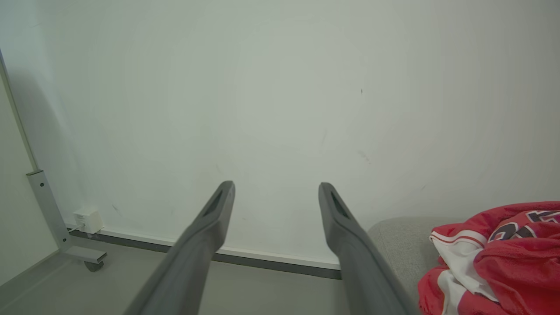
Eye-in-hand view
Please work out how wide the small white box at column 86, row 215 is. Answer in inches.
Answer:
3.9 in
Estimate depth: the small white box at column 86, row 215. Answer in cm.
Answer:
81.9 cm
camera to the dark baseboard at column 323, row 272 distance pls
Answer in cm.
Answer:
71.0 cm
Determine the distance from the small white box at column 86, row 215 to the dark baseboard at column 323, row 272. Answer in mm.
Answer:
934 mm
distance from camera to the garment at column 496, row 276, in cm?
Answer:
20.9 cm
